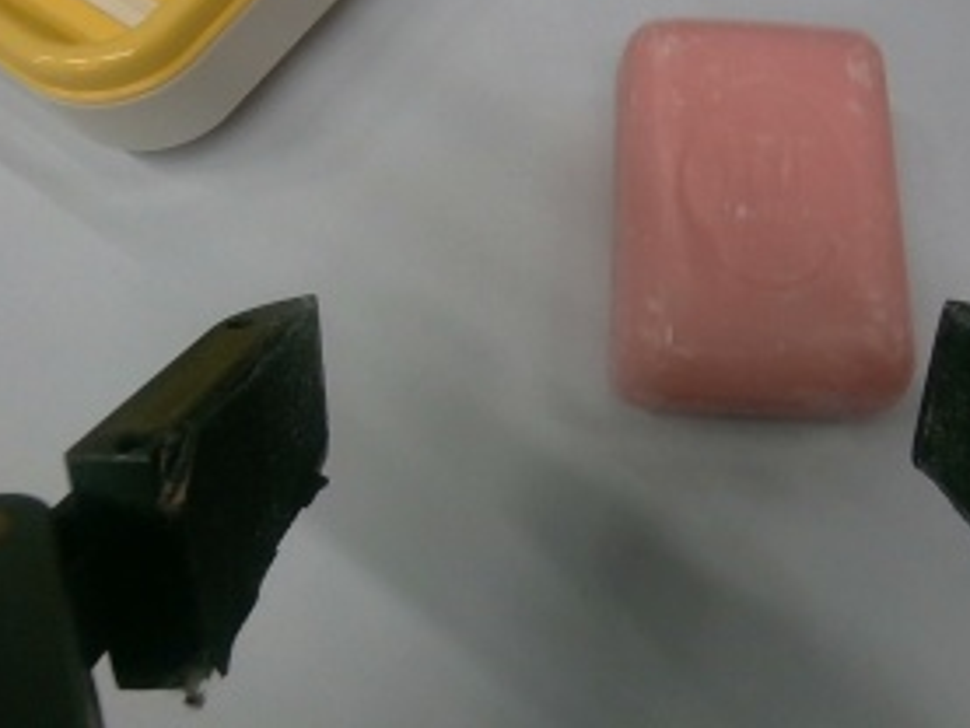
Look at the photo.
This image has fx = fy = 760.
Would a person facing the camera need to reach to their right to get the soap bar?
=> no
If the robot kept only the left half of the image, would the soap bar still be visible?
=> no
